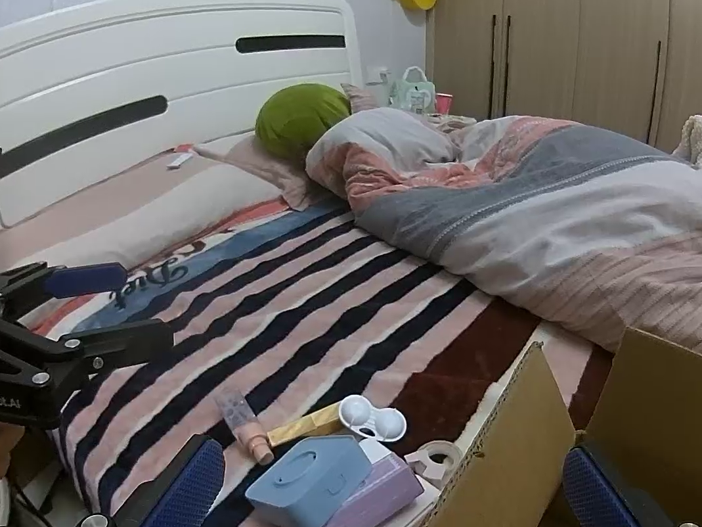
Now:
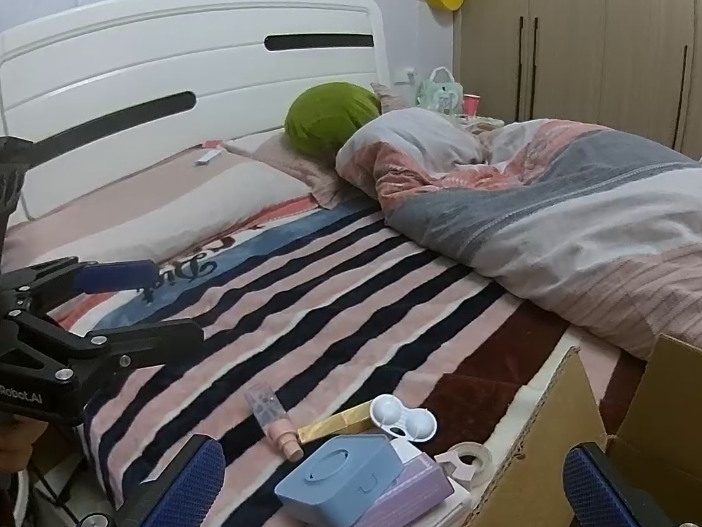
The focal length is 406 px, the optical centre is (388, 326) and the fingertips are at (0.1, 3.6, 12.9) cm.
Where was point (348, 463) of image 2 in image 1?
[315, 465]
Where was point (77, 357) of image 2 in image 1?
[52, 361]
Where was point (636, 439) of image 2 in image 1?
[607, 434]
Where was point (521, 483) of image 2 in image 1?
[483, 482]
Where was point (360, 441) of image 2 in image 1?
[328, 442]
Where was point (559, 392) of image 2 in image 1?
[521, 388]
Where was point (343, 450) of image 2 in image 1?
[311, 452]
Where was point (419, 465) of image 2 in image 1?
[388, 465]
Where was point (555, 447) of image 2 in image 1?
[517, 445]
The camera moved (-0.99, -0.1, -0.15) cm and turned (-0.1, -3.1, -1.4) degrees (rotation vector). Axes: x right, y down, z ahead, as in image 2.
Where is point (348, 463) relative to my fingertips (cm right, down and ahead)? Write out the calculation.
Match in image 1: (315, 465)
Lens distortion: too large to triangulate
Estimated depth ≈ 28.2 cm
Right of the camera ≈ -3.0 cm
Down from the camera ≈ 9.9 cm
From the fingertips = (right, down, depth) - fingertips = (-3.0, 9.9, 28.2) - (0.1, 3.6, 12.9) = (-3.1, 6.3, 15.3) cm
Between the fingers? no
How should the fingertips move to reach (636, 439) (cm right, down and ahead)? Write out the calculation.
Match in image 1: (607, 434)
Lens distortion: too large to triangulate
Estimated depth ≈ 20.3 cm
Right of the camera ≈ 14.8 cm
Down from the camera ≈ 6.8 cm
From the fingertips = (right, down, depth) - fingertips = (14.8, 6.8, 20.3) - (0.1, 3.6, 12.9) = (14.7, 3.2, 7.4) cm
Between the fingers? no
